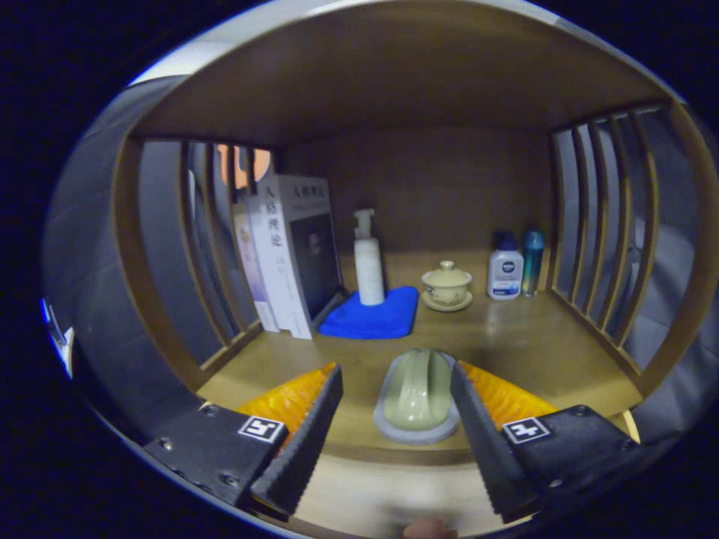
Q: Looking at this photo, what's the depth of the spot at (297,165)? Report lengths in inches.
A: 17.2 inches
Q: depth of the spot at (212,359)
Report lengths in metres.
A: 0.272 metres
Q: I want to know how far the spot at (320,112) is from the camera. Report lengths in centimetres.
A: 26.6 centimetres
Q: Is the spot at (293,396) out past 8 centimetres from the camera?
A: Yes
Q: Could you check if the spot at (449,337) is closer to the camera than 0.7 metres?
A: Yes
